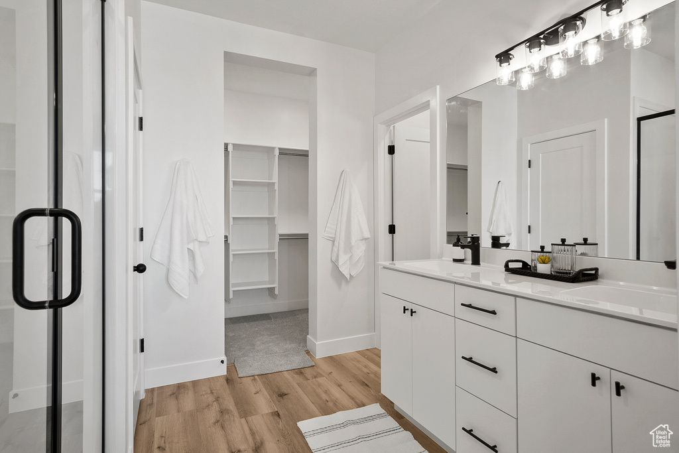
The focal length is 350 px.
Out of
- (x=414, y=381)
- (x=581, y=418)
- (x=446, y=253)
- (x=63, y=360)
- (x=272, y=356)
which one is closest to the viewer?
(x=63, y=360)

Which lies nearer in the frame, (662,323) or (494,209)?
(662,323)

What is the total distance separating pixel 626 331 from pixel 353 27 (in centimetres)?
280

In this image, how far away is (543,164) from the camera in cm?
183

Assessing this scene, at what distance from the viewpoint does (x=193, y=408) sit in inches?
86.2

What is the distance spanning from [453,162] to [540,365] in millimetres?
1548

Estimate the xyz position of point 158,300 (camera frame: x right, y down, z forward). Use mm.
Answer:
(-1289, 523, 2488)

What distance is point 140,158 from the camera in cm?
229

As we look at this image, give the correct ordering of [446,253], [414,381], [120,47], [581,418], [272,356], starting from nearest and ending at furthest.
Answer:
[581,418] < [120,47] < [414,381] < [446,253] < [272,356]

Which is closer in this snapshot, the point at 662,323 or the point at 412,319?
the point at 662,323

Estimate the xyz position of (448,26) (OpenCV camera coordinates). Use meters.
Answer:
(0.77, -1.40, 2.46)

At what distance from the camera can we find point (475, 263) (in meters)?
2.19

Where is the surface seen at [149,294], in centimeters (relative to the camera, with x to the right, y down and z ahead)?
(-134, 48, 247)

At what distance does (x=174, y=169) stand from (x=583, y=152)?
2.51 meters

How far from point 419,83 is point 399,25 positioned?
551 millimetres

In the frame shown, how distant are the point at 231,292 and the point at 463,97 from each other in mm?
3096

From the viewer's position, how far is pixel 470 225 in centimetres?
234

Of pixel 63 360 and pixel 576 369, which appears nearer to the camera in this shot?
pixel 63 360

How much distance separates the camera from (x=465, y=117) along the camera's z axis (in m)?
2.33

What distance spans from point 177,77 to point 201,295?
1611 mm

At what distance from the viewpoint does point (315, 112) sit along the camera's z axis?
309 cm

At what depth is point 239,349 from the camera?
3160mm

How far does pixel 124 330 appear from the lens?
1415 millimetres
